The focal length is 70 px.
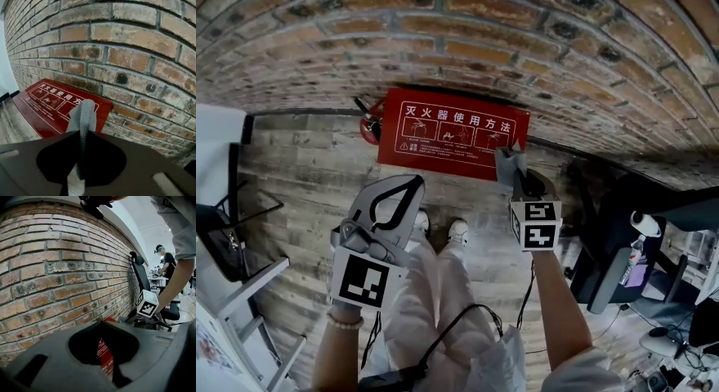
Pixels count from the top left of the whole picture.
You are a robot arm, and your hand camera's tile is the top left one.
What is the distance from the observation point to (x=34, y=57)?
0.292 meters

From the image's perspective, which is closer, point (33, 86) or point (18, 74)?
point (33, 86)

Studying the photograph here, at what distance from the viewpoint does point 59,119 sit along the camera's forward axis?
0.162m

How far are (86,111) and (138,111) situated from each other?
0.215 metres

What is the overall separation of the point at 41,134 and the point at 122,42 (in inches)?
11.78

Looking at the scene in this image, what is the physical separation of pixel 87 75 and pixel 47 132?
0.213m

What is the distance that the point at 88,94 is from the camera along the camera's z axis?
9.81 inches

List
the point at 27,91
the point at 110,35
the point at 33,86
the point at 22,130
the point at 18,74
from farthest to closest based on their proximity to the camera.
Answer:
the point at 18,74 → the point at 22,130 → the point at 33,86 → the point at 27,91 → the point at 110,35

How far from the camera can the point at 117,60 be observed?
187 mm

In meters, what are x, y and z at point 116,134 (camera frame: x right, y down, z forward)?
(0.103, 0.187, 0.360)

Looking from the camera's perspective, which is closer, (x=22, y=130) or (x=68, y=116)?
(x=68, y=116)

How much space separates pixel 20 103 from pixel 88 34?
1.068ft

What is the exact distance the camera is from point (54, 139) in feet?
0.195

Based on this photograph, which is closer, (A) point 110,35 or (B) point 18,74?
(A) point 110,35

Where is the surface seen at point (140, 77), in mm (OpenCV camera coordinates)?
(118, -56, 189)

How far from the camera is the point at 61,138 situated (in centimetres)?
6.4

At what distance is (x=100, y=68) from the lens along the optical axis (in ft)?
0.713

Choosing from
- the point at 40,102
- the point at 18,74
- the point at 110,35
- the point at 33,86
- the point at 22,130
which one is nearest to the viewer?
the point at 110,35

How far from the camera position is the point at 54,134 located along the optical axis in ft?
0.439

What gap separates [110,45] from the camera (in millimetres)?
171

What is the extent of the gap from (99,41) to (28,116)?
0.297 meters

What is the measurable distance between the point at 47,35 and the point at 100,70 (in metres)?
0.275

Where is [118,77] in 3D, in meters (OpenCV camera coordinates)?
(0.063, -0.060, 0.212)
